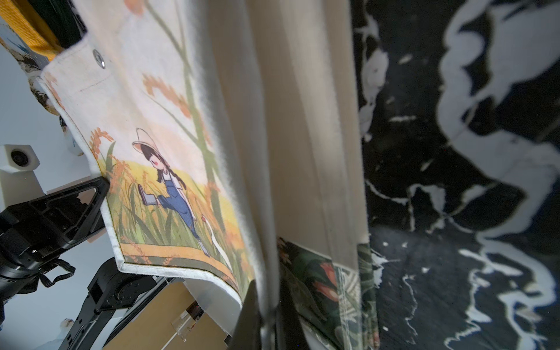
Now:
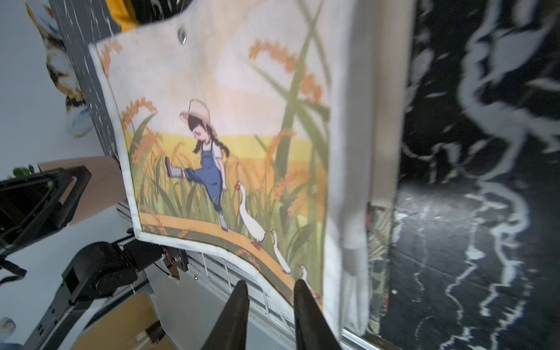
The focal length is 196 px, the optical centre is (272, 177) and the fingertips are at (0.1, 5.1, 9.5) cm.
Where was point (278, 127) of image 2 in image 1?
[205, 177]
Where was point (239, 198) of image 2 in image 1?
[208, 230]
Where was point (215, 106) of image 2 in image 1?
[155, 139]
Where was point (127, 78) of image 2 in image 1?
[77, 109]
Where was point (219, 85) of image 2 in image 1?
[146, 118]
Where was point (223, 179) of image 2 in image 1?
[190, 209]
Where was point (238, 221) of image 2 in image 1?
[215, 250]
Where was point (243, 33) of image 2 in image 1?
[129, 62]
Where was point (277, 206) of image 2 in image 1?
[235, 248]
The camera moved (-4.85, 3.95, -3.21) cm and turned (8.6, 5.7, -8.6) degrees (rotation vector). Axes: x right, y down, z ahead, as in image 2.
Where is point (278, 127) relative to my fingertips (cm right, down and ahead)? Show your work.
In image 1: (205, 177)
Lens distortion: small
Corrected for the turn = (205, 177) rotated by (-8.6, -5.7, 8.6) degrees = (180, 195)
Shift in x = 180 - 278 = -98 px
Pixels from centre = 180 - 272 = -92 px
Depth = (focal length · move right - pixels from centre · move ahead) / shift = (196 · (-4.85) - (-92) · (-3.21)) / (-98) = (-950.6 - 295.32) / (-98) = -1245.92 / (-98) = 12.7 cm
Right of the camera ≈ 0.4 cm
Down from the camera ≈ -3.0 cm
Offset = (right, down, depth) - fingertips = (0.4, -3.0, 12.7) - (0.1, 5.1, 9.5) = (0.3, -8.1, 3.2) cm
Between the fingers? no
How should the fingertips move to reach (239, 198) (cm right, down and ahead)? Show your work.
In image 1: (208, 230)
Lens distortion: small
Corrected for the turn = (208, 230) rotated by (-8.6, -5.7, 8.6) degrees = (171, 253)
Shift in x = 171 - 239 = -68 px
Pixels from centre = 171 - 272 = -101 px
Depth = (focal length · move right - pixels from centre · move ahead) / shift = (196 · (-4.85) - (-101) · (-3.21)) / (-68) = (-950.6 - 324.21) / (-68) = -1274.81 / (-68) = 18.7 cm
Right of the camera ≈ -3.1 cm
Down from the camera ≈ 1.8 cm
Offset = (right, down, depth) - fingertips = (-3.1, 1.8, 18.7) - (0.1, 5.1, 9.5) = (-3.2, -3.3, 9.2) cm
Between the fingers? no
